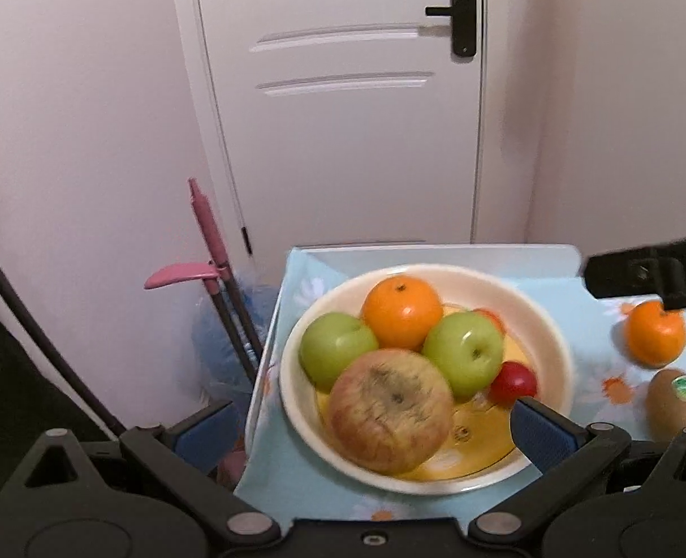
Operator: Is the pink-handled broom at [205, 217] in excess of 1000 millimeters from the lens? Yes or no?
Robot: No
Operator: what is distance of the kiwi at [674, 403] to the camera
(Unit: mm) Use a full sentence.
Robot: From the viewpoint of this photo, the kiwi at [674, 403] is 215 millimeters away.
Operator: Order the big reddish apple at [391, 410] and the red cherry tomato at [514, 383] by distance to the camera: which is closest? Use a full sentence.
Robot: Between the red cherry tomato at [514, 383] and the big reddish apple at [391, 410], the nearer to the camera turns out to be the big reddish apple.
Operator: Measure the straight-line distance from the red cherry tomato at [514, 383] to the pink-handled broom at [205, 217]. (Unit: mm) Use a full sentence.
Robot: The distance of the red cherry tomato at [514, 383] from the pink-handled broom at [205, 217] is about 376 millimeters.
Operator: Give me the range from the camera to the spot at pixel [271, 125]. (Unit: mm) Use a full sentence.
Robot: Measured from the camera, the spot at pixel [271, 125] is 1188 millimeters away.
Operator: Tell me if the cream bowl at [549, 333] is nearer to the camera than 700 millimeters. Yes or no?
Robot: Yes
Operator: How far is the spot at pixel [262, 491] from me, looking through this camera? (Unit: mm) Use a full sentence.
Robot: Seen from the camera, the spot at pixel [262, 491] lies at a depth of 232 millimeters.
Operator: I want to know how far the spot at pixel [611, 352] is from the camera. (Unit: mm) Use a full sentence.
Robot: The spot at pixel [611, 352] appears at a camera distance of 299 millimeters.
